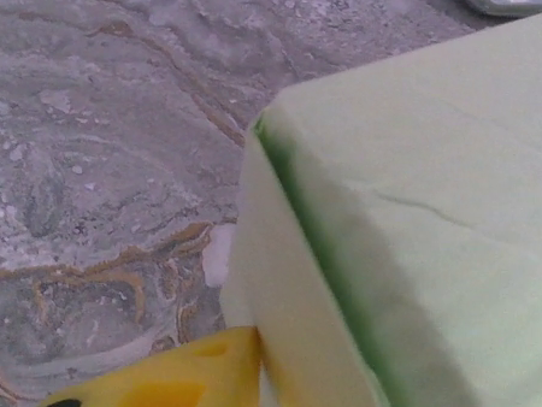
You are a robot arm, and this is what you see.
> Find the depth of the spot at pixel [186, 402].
73 millimeters
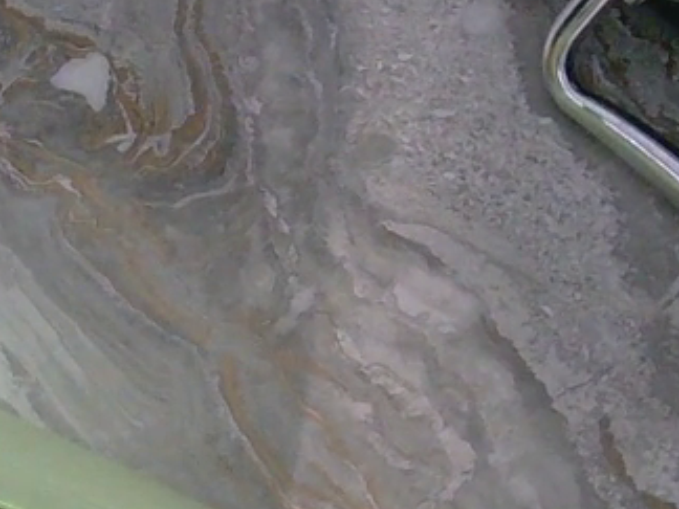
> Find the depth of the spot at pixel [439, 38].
268 millimeters
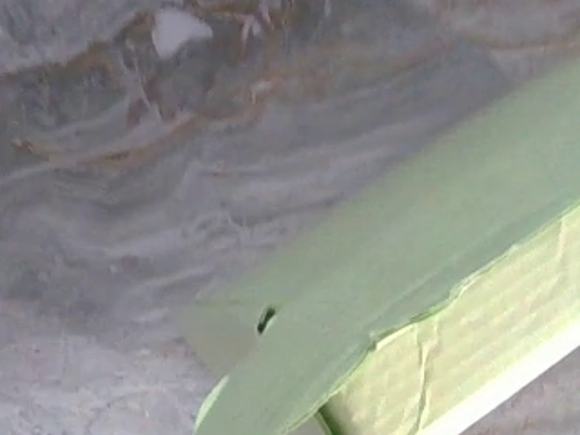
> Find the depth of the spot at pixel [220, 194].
251 millimeters
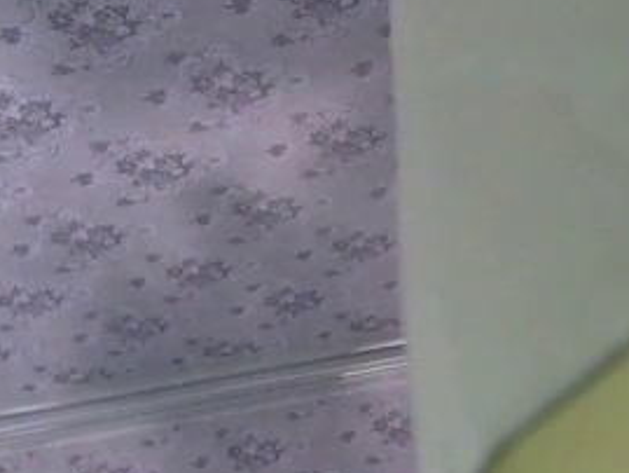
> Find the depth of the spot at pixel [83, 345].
795 millimeters
